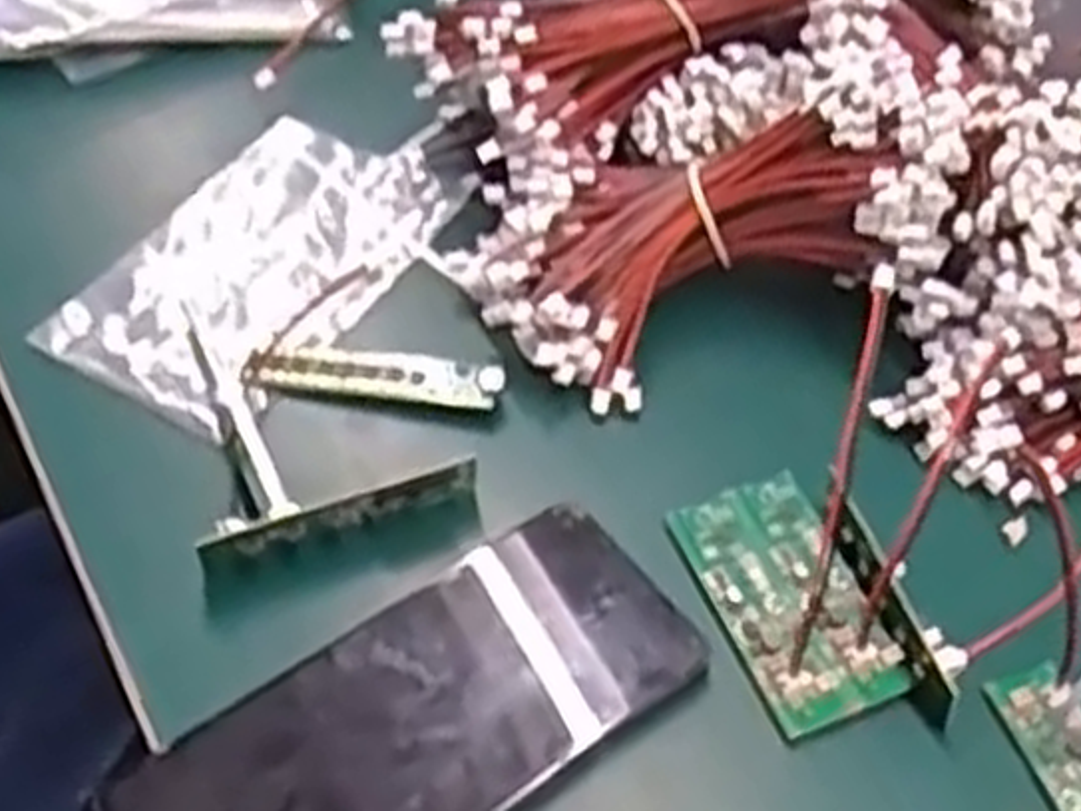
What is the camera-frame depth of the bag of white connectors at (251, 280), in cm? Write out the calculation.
Opposite edges: (120, 393), (433, 126)
Physical size across the view: about 14.3 cm
Apparent size = sqrt((433 - 120)^2 + (393 - 126)^2) = 411 px
Focal length: about 1530 px
Depth = focal length * physical size / apparent size = 1530 * 14.3 / 411 = 53.2 cm
